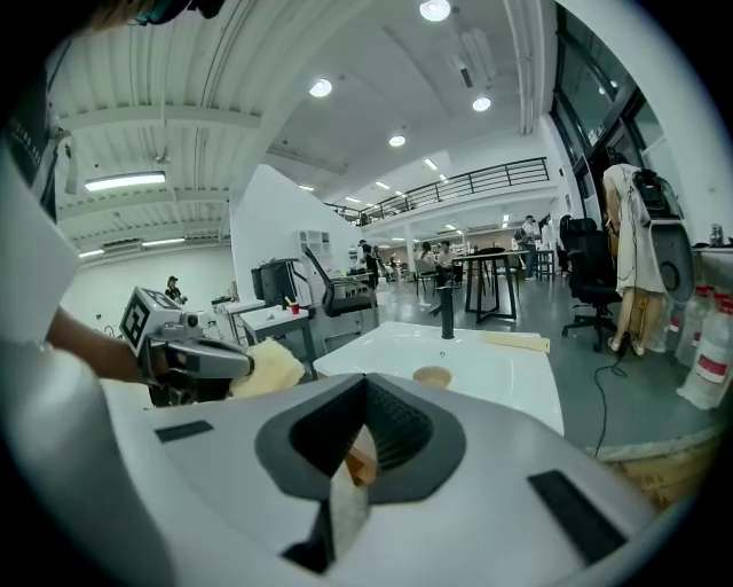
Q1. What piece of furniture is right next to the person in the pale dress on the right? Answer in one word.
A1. Chair

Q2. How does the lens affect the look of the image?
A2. The wide fisheye lens bends straight lines and leaves the corners dark.

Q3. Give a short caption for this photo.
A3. Grippers at work in a large workshop

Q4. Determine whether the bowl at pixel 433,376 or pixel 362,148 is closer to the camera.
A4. bowl at pixel 433,376

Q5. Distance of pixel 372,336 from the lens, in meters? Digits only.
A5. 0.68

